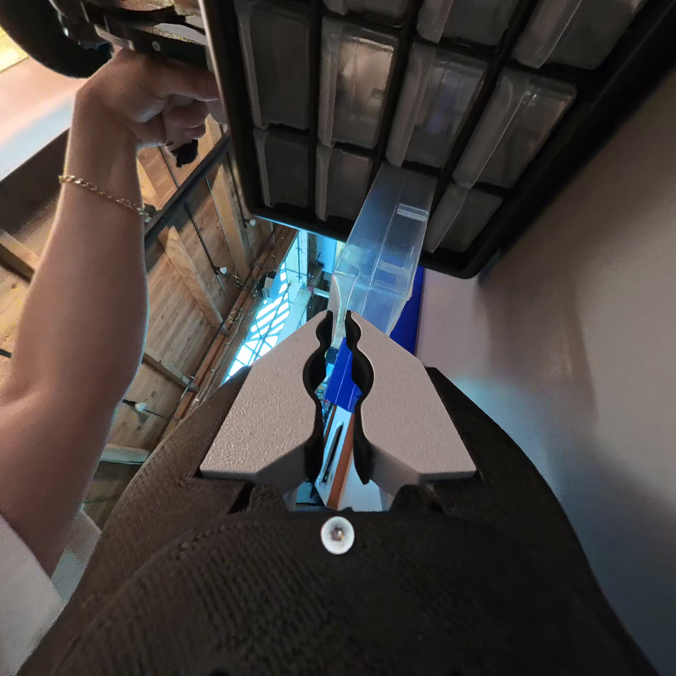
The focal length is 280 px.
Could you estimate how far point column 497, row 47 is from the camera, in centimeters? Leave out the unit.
13.3
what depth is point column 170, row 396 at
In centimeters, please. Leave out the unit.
480.8
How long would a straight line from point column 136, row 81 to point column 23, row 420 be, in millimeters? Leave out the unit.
295
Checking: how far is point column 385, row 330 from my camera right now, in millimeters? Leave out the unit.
150
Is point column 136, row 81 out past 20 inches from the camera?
No
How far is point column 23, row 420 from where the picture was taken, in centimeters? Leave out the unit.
22.3
